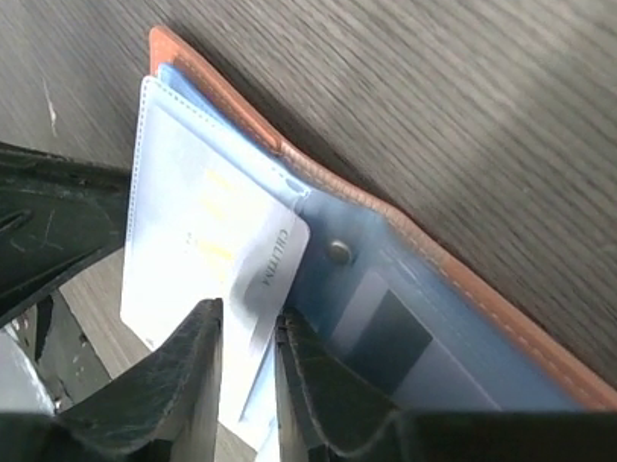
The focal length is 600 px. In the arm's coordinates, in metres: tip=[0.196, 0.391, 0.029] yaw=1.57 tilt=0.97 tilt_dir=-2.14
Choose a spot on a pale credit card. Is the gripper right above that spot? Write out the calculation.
Pale credit card: pixel (271, 268)
Where the gripper would land: (251, 313)
Gap right in the image ≈ 0.006 m
Gap up in the image ≈ 0.015 m
Image right, in the arm's axes = (cos(yaw), sin(yaw)) = (cos(1.57), sin(1.57)) = (0.001, 1.000)
Image up, in the arm's axes = (-sin(yaw), cos(yaw)) = (-1.000, 0.001)
Move = gap right × image right + gap up × image up = 0.006 × (0.001, 1.000) + 0.015 × (-1.000, 0.001) = (-0.015, 0.006) m
New position = tip + move = (0.196, 0.391) + (-0.015, 0.006) = (0.181, 0.397) m
Length of the move = √((-0.015)² + 0.006²) = 0.016 m
Lined up (within 0.02 m)? 0.016 < 0.02, so yes
